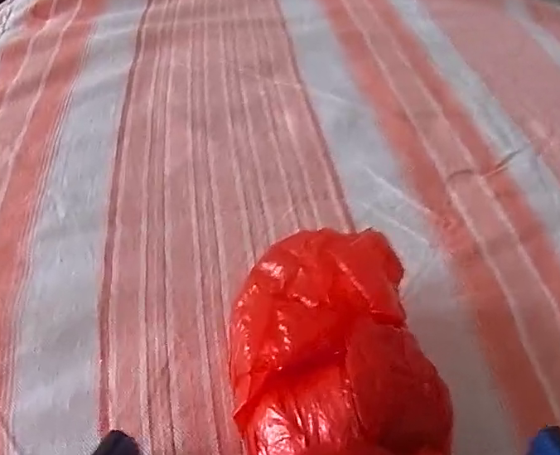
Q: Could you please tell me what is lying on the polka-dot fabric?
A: The fabric is actually striped rather than polka-dot, and a bundle of crinkled plastic is lying on it.
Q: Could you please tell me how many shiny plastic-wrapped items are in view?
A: There is one shiny plastic-wrapped item in view.
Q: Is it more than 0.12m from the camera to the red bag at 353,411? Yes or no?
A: no
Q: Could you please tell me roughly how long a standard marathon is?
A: About 42 kilometres
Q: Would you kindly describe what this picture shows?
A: The picture shows a shiny red plastic bundle resting on a pink, orange and pale grey striped cloth, with dark tips just visible at the bottom corners.
